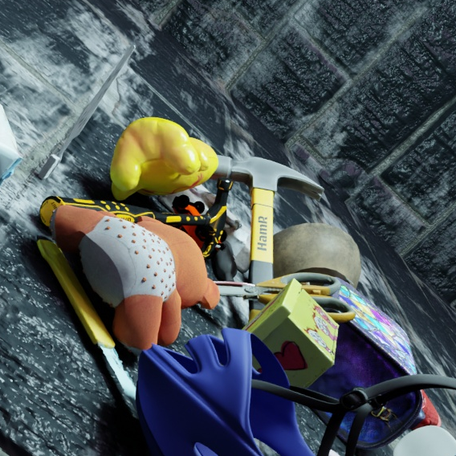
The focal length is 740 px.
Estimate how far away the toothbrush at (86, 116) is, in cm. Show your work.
Edge pixels: (134, 47), (39, 178)
True size across the line of sight ≈ 17.6 cm
Size in pixels = √((134 - 39)² + (178 - 47)²) = 162 px
Depth = focal length · true size / size in pixels = 740 · 17.6 / 162 = 80.4 cm
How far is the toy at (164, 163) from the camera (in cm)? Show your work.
Edge pixels: (111, 162), (218, 162)
True size across the line of sight ≈ 14.2 cm
Size in pixels = 218 - 111 = 107 px
Depth = focal length · true size / size in pixels = 740 · 14.2 / 107 = 98.2 cm
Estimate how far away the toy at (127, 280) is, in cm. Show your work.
Edge pixels: (72, 205), (164, 346)
True size across the line of sight ≈ 16.7 cm
Size in pixels = √((164 - 72)² + (346 - 205)²) = 168 px
Depth = focal length · true size / size in pixels = 740 · 16.7 / 168 = 73.6 cm
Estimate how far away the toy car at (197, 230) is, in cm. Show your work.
Edge pixels: (175, 197), (220, 248)
True size across the line of sight ≈ 9.7 cm
Size in pixels = √((220 - 175)² + (248 - 197)²) = 68 px
Depth = focal length · true size / size in pixels = 740 · 9.7 / 68 = 105.6 cm
